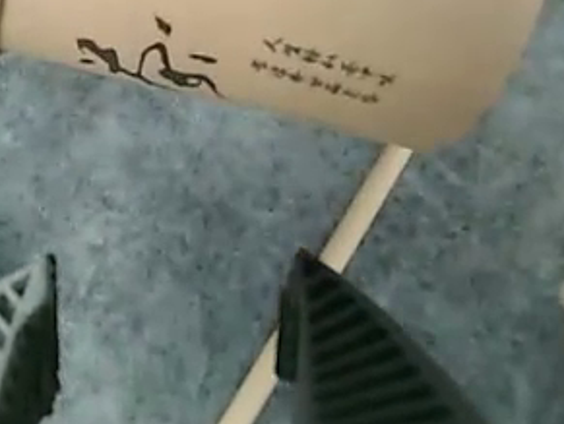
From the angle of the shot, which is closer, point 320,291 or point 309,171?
point 320,291

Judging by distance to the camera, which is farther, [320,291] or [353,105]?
[353,105]

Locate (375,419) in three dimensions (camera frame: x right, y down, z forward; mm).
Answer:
(10, 22, 100)

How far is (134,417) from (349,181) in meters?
0.068

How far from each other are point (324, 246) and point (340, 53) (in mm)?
57

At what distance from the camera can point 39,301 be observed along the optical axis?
115mm

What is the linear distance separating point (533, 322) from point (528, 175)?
0.031 meters

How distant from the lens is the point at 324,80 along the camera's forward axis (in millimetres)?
148

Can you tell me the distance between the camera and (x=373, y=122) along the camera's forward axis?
159mm

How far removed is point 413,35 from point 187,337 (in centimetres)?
8.0

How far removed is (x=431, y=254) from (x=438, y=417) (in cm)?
9.8

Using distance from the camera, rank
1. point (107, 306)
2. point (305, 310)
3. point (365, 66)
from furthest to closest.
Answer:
point (107, 306), point (365, 66), point (305, 310)

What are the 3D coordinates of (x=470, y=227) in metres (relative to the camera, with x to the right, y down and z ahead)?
(0.040, 0.003, 0.198)

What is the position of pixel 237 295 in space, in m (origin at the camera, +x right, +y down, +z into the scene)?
(-0.009, 0.018, 0.188)

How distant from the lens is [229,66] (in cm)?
14.6

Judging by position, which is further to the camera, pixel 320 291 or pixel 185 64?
pixel 185 64

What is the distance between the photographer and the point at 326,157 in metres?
0.195

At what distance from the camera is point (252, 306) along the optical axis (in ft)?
0.617

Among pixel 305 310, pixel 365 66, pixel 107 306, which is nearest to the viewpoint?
pixel 305 310

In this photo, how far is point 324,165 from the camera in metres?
0.194

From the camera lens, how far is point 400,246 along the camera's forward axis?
0.195 meters

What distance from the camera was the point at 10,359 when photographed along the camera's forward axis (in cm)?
10.3
